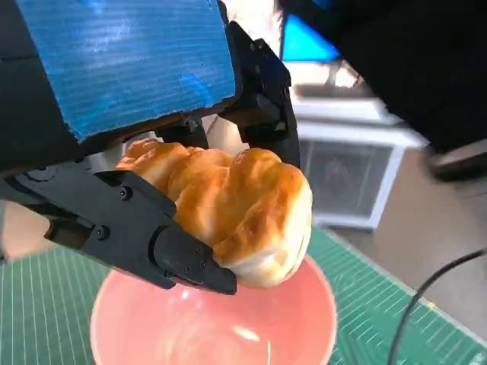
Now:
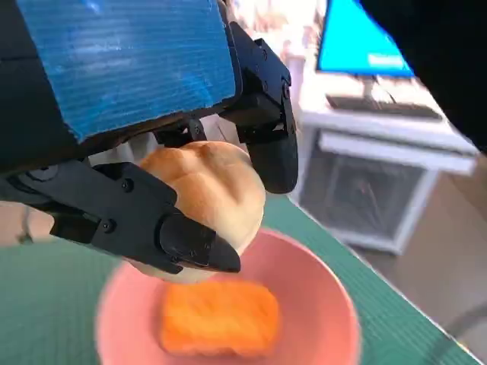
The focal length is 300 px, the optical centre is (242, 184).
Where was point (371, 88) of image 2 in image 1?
[335, 74]
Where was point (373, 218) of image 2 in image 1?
[348, 198]
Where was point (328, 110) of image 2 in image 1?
[298, 98]
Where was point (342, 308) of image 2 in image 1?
[322, 285]
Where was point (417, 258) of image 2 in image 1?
[392, 231]
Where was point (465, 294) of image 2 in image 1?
[437, 260]
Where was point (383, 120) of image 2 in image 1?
[349, 105]
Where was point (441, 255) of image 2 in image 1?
[414, 226]
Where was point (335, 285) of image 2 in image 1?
[315, 266]
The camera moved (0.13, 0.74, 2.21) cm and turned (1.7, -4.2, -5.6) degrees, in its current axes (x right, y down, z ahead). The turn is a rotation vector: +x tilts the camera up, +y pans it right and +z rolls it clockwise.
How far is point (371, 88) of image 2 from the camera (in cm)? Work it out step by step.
In image 1: (335, 74)
Lens distortion: small
With the camera's turn undone = (335, 74) rotated by (-1.7, 4.2, 5.6) degrees = (369, 92)
Disparity in y = 92 − 88 = 4 px, too small to triangulate
Depth ≈ 106.0 cm
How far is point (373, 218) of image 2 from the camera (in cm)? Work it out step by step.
In image 1: (348, 198)
Lens distortion: small
With the camera's turn undone = (348, 198) rotated by (-1.7, 4.2, 5.6) degrees = (371, 219)
Disparity in x = 371 − 373 = -2 px, too small to triangulate
Depth ≈ 134.6 cm
